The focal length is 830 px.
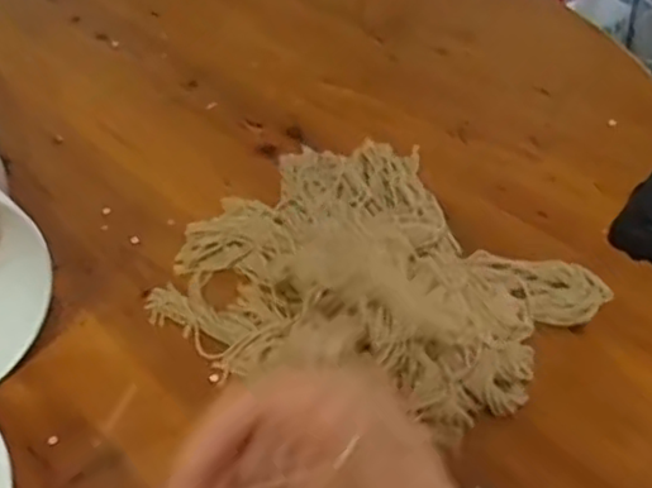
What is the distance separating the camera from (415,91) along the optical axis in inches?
30.05

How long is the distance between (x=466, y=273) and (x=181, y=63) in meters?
0.417

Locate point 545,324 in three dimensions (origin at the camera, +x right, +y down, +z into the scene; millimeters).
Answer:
(142, 52, 536)

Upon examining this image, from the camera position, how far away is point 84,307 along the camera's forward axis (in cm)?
59.2

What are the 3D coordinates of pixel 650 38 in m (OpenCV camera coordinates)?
(0.693, -0.440, 1.771)

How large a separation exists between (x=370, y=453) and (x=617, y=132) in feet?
1.665

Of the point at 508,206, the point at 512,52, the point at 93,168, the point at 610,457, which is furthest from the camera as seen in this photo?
the point at 512,52

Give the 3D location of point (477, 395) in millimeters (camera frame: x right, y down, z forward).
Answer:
(90, 89, 490)

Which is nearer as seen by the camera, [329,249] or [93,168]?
[329,249]

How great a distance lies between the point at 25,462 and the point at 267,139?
33.7cm

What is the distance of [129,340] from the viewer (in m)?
0.566

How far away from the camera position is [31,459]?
503 millimetres

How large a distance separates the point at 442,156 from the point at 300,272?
229 millimetres

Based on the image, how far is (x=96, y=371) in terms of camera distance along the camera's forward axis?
551 millimetres

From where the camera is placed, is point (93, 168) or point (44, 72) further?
point (44, 72)

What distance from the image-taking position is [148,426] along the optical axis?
51.4cm

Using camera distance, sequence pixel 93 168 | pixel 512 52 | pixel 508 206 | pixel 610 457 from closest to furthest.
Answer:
pixel 610 457 < pixel 508 206 < pixel 93 168 < pixel 512 52

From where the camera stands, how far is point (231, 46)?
0.836 meters

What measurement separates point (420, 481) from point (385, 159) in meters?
0.398

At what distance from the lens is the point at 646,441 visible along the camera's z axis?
47.7 centimetres

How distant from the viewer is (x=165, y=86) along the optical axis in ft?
2.604

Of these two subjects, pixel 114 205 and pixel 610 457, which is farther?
pixel 114 205

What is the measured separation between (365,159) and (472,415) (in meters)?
0.239
